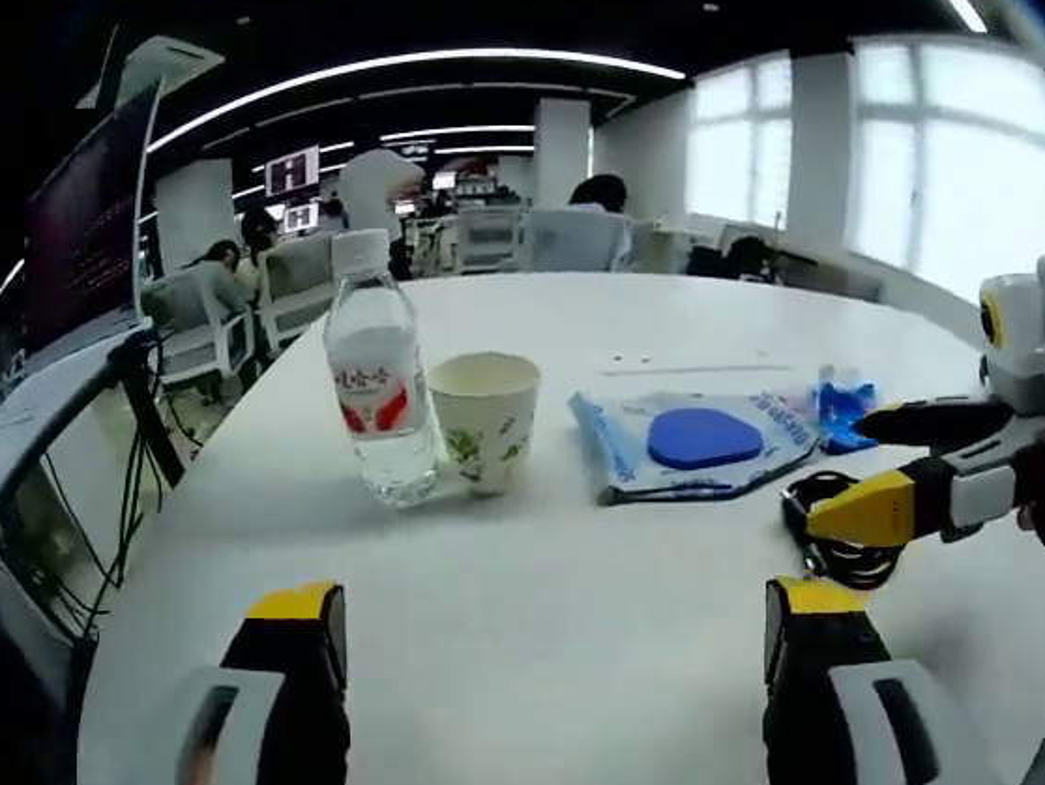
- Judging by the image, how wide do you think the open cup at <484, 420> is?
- approximately 5.8cm
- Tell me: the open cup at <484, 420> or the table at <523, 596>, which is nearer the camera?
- the table
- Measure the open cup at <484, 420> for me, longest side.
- approximately 9.7cm
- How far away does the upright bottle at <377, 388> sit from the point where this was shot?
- approximately 20.4cm
